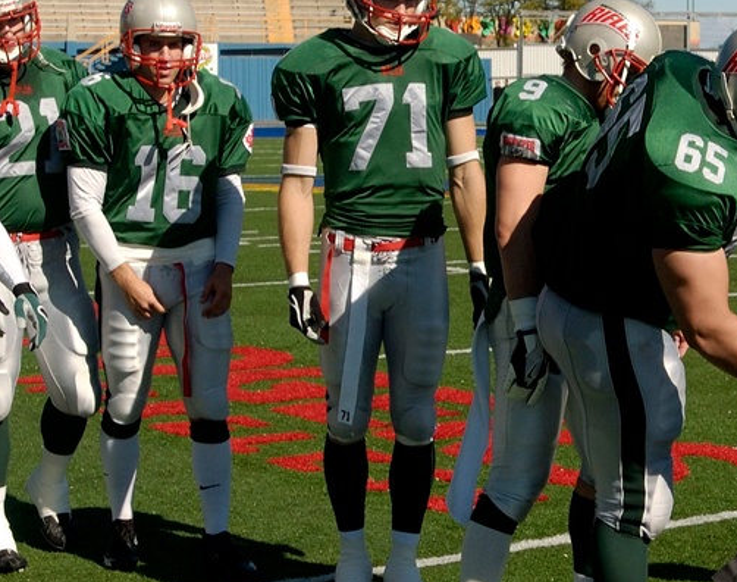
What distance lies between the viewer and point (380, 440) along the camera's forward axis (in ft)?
26.3

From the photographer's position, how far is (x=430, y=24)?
5989 millimetres

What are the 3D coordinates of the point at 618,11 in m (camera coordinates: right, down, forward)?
(0.73, -0.82, 5.14)

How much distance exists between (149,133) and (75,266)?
2.30ft

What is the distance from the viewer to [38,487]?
6488 millimetres

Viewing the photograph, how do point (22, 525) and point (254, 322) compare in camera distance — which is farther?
point (254, 322)

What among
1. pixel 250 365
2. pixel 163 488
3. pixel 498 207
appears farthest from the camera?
pixel 250 365

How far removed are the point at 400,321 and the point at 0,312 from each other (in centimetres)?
129

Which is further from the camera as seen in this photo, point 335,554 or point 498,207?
point 335,554

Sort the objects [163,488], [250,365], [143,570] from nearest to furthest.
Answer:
[143,570]
[163,488]
[250,365]

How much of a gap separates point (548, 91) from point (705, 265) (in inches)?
50.0

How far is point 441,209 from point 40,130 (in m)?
1.57

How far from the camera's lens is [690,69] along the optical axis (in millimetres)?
4136

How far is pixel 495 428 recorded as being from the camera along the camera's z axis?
496 centimetres

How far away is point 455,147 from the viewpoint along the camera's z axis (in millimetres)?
5783

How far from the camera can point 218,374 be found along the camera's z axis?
6.12m

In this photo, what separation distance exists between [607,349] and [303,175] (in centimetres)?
162

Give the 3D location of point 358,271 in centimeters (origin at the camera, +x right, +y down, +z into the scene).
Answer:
(-3, -6, 556)

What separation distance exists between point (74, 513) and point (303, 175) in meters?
2.01

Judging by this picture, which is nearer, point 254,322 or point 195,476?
point 195,476

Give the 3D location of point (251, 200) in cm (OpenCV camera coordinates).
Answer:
(-142, -110, 2170)

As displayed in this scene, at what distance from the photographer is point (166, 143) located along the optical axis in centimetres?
604

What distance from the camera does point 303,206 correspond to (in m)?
5.63
